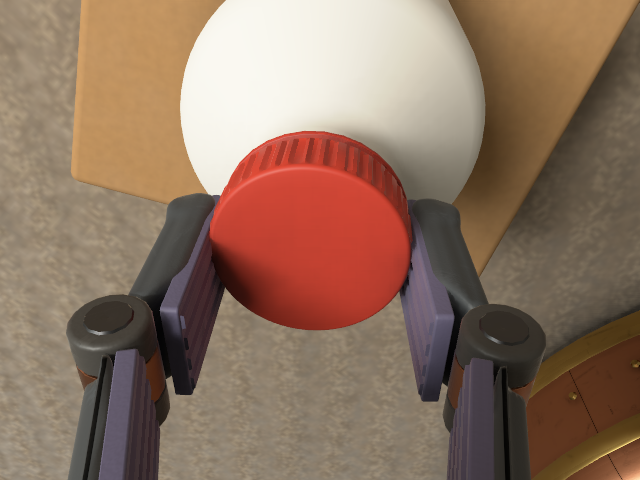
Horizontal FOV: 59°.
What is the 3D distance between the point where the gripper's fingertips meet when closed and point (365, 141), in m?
0.03

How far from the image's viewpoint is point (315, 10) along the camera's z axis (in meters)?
0.15

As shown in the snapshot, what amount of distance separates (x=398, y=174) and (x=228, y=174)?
0.05 metres

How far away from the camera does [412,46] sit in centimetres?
15.2

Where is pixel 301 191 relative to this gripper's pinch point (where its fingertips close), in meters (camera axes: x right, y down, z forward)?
(-0.002, -0.017, -0.019)

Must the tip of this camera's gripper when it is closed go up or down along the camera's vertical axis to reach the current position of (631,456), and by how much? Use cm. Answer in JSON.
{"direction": "down", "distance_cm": 17.1}

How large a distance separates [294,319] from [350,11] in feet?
0.27

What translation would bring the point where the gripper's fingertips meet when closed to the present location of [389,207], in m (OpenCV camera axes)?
(0.016, -0.014, -0.018)

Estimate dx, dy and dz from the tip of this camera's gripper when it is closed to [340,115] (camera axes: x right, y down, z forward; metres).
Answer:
(0.007, -0.038, 0.005)

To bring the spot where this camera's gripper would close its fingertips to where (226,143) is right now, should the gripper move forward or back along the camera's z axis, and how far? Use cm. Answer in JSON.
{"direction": "forward", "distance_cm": 2.2}

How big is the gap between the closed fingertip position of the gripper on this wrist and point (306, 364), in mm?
515

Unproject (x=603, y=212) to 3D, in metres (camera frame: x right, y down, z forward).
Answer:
(0.259, -0.025, 0.517)

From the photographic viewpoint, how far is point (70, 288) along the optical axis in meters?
0.58

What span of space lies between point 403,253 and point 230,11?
89 millimetres

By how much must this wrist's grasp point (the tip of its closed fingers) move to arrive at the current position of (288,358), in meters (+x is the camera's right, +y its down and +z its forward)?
(-0.033, 0.125, 0.493)

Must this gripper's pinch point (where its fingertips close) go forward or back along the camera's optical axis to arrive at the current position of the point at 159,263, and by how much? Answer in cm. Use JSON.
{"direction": "back", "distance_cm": 2.0}

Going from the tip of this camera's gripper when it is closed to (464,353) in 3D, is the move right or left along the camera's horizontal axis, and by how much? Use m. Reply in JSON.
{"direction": "right", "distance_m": 0.028}

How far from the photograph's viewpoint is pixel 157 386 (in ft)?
0.35

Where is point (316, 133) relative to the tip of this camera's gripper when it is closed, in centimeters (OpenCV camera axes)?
(0.1, -3.1, -0.9)

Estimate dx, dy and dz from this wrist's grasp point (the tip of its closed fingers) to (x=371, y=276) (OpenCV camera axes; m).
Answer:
(0.014, 0.002, -0.008)
